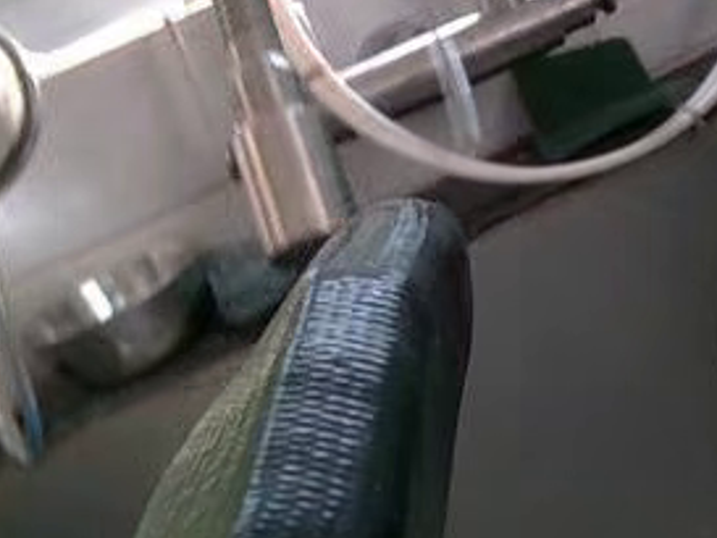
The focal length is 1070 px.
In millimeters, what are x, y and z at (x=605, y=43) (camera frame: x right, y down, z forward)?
(124, -114, 509)

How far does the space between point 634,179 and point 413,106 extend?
10.8 cm

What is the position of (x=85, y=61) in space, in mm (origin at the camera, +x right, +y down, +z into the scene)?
(-125, -98, 503)

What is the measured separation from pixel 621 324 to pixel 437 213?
1.360ft

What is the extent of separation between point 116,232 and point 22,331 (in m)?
0.061

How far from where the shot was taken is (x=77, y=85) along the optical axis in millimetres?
503

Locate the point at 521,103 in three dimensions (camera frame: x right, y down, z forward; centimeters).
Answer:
(8.1, -8.3, 51.3)

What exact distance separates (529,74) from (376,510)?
0.472 metres

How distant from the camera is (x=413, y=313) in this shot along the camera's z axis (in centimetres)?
7.5

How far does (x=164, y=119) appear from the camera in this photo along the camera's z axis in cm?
51.1

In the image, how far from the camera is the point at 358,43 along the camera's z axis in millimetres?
509

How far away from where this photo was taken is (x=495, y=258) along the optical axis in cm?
47.6

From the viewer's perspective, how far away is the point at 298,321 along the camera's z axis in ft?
0.238

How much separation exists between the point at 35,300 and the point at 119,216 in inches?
2.09

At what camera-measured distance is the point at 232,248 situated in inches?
19.82

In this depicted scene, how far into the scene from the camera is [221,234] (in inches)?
20.24

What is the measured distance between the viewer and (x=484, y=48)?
18.26 inches

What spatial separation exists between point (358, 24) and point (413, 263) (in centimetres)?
44.1
